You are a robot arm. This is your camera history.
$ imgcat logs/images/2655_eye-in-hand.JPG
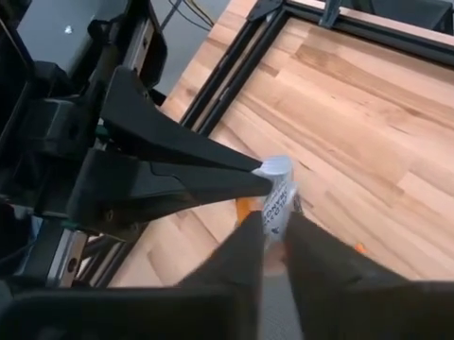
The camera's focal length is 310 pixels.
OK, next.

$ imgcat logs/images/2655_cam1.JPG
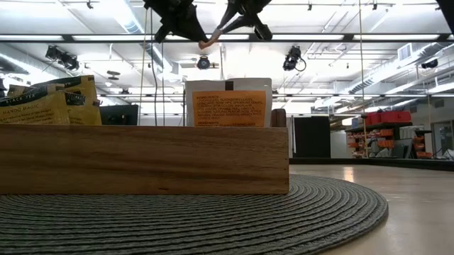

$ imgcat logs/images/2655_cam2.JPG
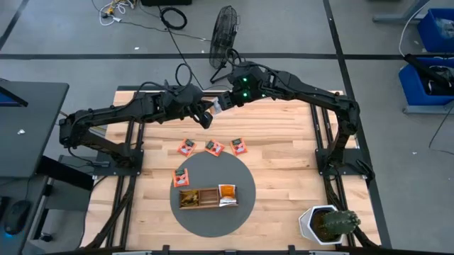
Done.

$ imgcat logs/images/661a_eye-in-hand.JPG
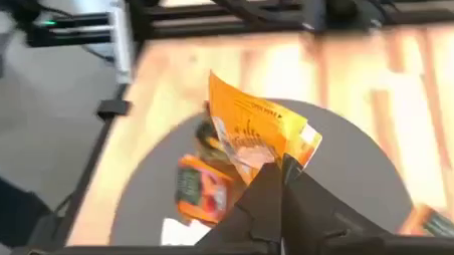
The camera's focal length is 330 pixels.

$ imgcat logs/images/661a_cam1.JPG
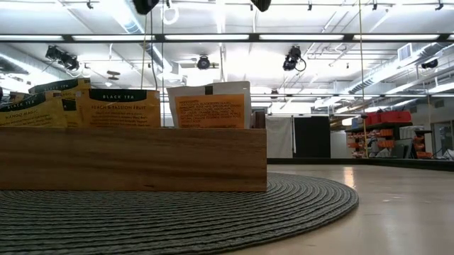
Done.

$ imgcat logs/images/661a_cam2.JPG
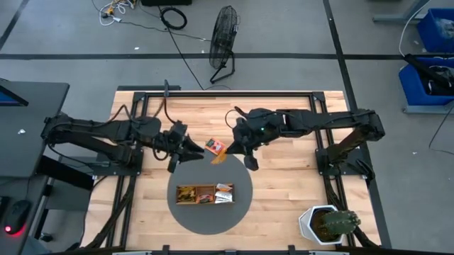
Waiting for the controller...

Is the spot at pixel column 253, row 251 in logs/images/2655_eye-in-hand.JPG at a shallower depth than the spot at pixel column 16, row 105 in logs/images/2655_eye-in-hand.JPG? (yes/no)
Yes.
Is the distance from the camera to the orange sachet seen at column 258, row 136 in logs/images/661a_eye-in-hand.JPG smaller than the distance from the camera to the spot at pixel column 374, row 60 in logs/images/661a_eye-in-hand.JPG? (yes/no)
Yes.
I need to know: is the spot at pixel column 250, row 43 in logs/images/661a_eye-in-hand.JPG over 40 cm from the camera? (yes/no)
Yes.
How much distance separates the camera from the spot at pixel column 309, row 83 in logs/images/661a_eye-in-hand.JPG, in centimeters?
Depth: 49.1 cm.
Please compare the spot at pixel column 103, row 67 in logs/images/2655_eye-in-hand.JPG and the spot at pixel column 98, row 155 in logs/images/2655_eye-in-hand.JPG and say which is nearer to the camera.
The nearer one is the spot at pixel column 98, row 155 in logs/images/2655_eye-in-hand.JPG.
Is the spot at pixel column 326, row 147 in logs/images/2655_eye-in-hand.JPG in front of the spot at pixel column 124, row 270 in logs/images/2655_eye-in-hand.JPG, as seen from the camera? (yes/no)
Yes.
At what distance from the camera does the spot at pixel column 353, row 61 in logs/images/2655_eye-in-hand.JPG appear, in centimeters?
Roughly 44.6 cm from the viewpoint.
